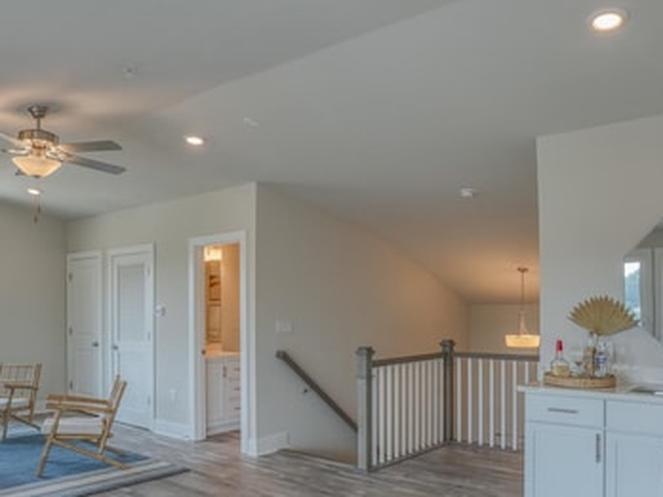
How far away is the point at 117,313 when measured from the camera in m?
7.39

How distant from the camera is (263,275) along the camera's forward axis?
19.3ft

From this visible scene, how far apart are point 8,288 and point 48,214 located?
1129 mm

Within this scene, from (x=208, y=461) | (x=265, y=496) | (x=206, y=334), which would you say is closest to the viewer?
(x=265, y=496)

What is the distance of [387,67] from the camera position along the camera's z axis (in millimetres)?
3775

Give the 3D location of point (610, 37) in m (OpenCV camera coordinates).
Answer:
(1.41, -1.06, 3.24)

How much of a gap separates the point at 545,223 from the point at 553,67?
1086 mm

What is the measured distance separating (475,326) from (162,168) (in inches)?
193

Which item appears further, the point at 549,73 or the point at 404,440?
the point at 404,440

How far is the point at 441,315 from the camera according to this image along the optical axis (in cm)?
810

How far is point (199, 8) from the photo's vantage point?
2.89 m

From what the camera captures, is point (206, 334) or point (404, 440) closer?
point (404, 440)

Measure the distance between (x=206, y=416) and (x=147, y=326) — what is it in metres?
1.31

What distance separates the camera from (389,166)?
5.27 m

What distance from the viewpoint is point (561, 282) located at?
4.11 metres

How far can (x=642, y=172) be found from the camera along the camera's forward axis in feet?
12.7

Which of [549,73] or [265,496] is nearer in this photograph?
[549,73]

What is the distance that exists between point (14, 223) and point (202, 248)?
3.02 metres

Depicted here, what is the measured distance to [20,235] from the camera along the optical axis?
7.83 m

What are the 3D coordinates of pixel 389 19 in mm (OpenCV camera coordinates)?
(293, -1176, 3265)

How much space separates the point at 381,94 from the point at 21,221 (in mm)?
5851

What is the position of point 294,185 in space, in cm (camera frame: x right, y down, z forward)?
(-38, -60, 598)

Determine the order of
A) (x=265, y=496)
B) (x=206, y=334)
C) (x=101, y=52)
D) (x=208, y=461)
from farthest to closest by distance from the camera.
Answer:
(x=206, y=334)
(x=208, y=461)
(x=265, y=496)
(x=101, y=52)
